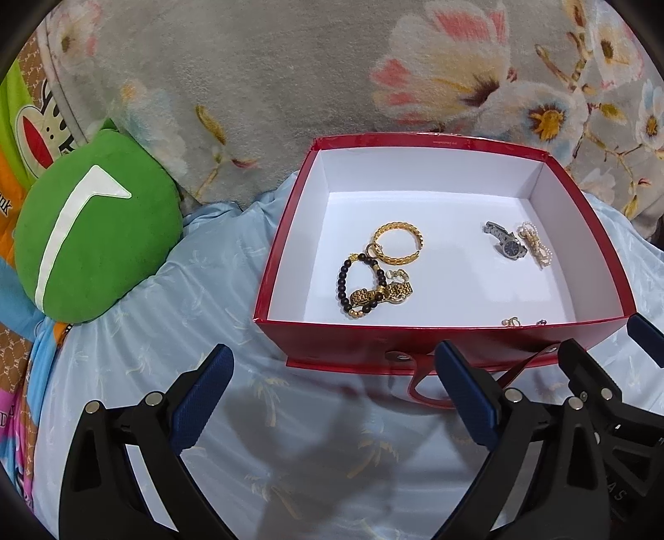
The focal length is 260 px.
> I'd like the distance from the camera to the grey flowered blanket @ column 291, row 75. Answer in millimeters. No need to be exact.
About 234 millimetres from the camera.
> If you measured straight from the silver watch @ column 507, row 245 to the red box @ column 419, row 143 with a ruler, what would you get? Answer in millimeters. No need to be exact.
Roughly 160 millimetres.
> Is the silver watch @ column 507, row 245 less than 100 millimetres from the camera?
No
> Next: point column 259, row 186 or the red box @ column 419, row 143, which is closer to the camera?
I'd say the red box @ column 419, row 143.
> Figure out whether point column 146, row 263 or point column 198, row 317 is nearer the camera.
Point column 198, row 317.
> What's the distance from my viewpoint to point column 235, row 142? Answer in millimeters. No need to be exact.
About 307 millimetres from the camera.
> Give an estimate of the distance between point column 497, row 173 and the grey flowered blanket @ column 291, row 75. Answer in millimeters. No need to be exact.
roughly 292 millimetres
